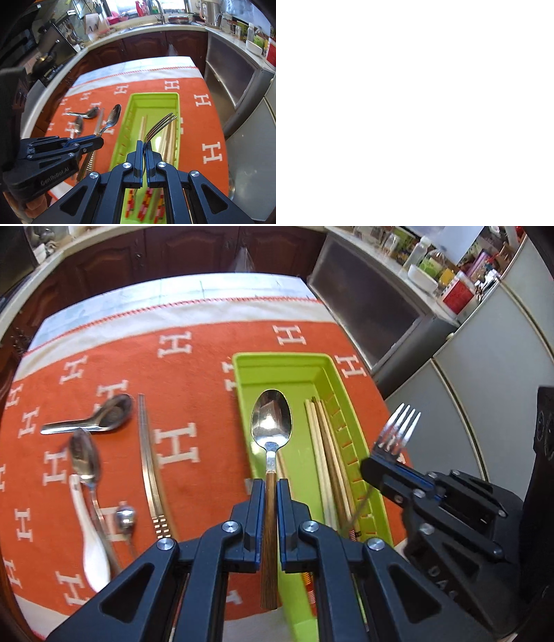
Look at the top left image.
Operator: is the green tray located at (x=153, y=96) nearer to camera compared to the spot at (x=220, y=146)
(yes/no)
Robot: no
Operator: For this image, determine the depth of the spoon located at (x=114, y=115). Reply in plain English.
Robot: The spoon located at (x=114, y=115) is at a depth of 167 mm.
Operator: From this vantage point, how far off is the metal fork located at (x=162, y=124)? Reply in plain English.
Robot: Along the camera's viewing axis, the metal fork located at (x=162, y=124) is 115 mm out.
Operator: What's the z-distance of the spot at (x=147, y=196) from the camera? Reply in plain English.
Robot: The estimated depth of the spot at (x=147, y=196) from the camera is 163 mm.
